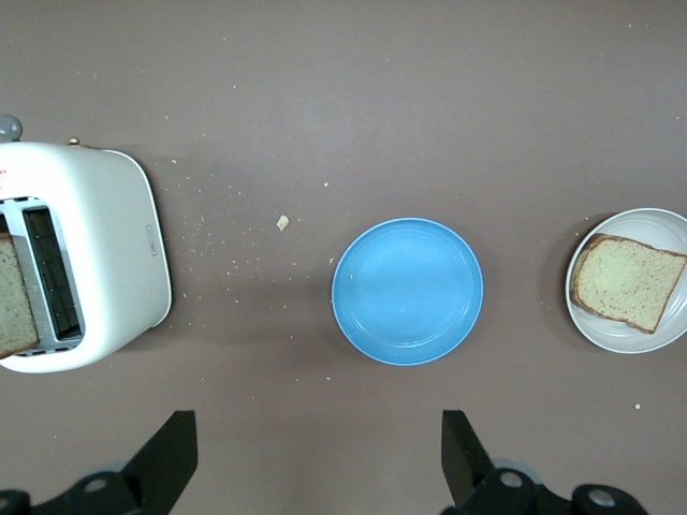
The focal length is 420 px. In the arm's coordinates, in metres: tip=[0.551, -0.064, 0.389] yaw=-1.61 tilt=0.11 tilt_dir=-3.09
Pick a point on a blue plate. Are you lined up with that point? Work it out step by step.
Blue plate: pixel (406, 287)
Where the gripper would land: (336, 251)
Error right in the picture ≈ 0.094 m
Error up in the picture ≈ -0.049 m
Picture right, in the arm's axes = (cos(yaw), sin(yaw)) = (cos(-1.61), sin(-1.61)) = (-0.039, -0.999)
Picture up, in the arm's axes = (-sin(yaw), cos(yaw)) = (0.999, -0.039)
Move = error right · picture right + error up · picture up = 0.094 · (-0.039, -0.999) + (-0.049) · (0.999, -0.039) = (-0.053, -0.092) m
New position = tip + move = (0.551, -0.064) + (-0.053, -0.092) = (0.498, -0.156) m
Length of the move = √((-0.053)² + (-0.092)²) = 0.106 m
Lined up (within 0.02 m)? 0.106 ≥ 0.02, so no
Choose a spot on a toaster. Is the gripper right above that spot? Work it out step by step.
Toaster: pixel (77, 204)
Where the gripper would land: (336, 251)
Error right in the picture ≈ -0.236 m
Error up in the picture ≈ 0.075 m
Picture right, in the arm's axes = (cos(yaw), sin(yaw)) = (cos(-1.61), sin(-1.61)) = (-0.039, -0.999)
Picture up, in the arm's axes = (-sin(yaw), cos(yaw)) = (0.999, -0.039)
Move = error right · picture right + error up · picture up = -0.236 · (-0.039, -0.999) + 0.075 · (0.999, -0.039) = (0.084, 0.233) m
New position = tip + move = (0.551, -0.064) + (0.084, 0.233) = (0.635, 0.169) m
Length of the move = √(0.084² + 0.233²) = 0.248 m
Lined up (within 0.02 m)? 0.248 ≥ 0.02, so no
